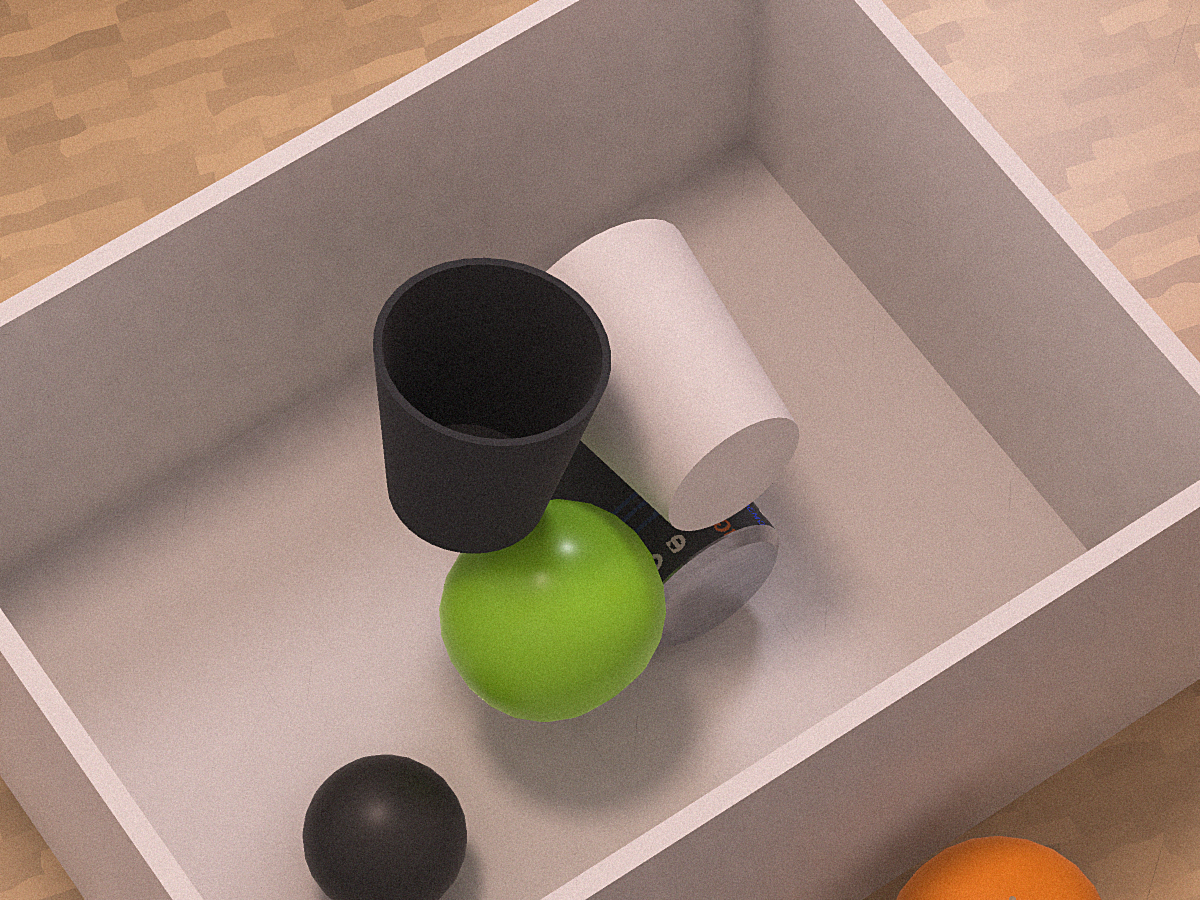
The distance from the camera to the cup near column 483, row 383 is 4.8ft.
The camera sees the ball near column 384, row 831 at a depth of 4.8ft.
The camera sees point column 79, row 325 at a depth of 4.8ft.
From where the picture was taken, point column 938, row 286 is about 5.2ft away.
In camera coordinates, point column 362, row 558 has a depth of 5.2ft.
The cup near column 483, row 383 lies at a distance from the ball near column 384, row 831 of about 0.5ft.
